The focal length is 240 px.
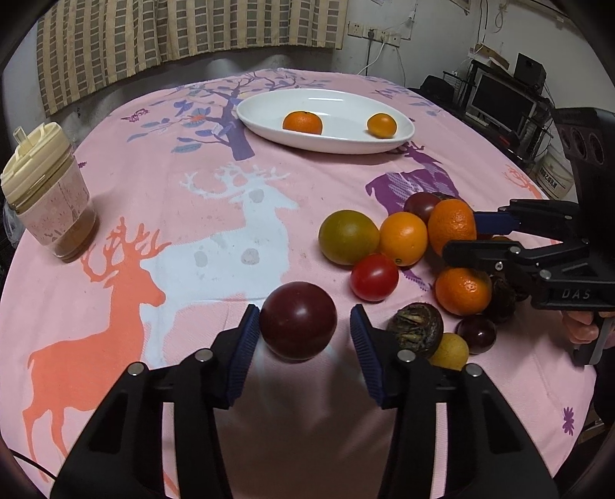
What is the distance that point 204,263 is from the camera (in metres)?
0.156

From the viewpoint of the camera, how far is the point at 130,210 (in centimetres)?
18.2

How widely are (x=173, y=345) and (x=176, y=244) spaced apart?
0.079 m

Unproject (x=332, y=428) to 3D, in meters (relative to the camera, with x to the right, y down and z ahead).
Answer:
(0.015, 0.092, 0.098)

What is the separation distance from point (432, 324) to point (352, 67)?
1.332 metres

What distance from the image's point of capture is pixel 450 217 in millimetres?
134

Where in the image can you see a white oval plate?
(250, 115)

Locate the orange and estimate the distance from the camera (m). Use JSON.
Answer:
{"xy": [449, 224], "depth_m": 0.133}

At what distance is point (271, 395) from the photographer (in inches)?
4.24

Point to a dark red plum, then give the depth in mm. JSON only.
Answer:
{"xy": [298, 320], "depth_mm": 104}

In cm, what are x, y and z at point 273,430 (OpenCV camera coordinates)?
(-1.6, 9.1, 9.6)

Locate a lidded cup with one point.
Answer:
(50, 192)

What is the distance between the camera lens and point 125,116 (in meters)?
0.353

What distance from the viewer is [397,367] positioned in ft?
0.236

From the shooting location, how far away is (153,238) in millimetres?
164

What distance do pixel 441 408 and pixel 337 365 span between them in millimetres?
74

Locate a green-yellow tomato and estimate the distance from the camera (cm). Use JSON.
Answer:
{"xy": [348, 237], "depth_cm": 14.5}

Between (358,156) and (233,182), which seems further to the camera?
(358,156)

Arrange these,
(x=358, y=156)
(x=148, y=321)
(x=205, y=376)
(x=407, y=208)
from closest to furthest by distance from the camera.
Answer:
(x=205, y=376), (x=148, y=321), (x=407, y=208), (x=358, y=156)

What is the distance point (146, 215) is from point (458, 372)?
24.4 cm

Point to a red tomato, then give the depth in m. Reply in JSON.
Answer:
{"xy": [374, 277], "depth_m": 0.134}

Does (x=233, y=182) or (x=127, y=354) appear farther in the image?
(x=233, y=182)

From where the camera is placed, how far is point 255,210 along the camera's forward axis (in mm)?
192
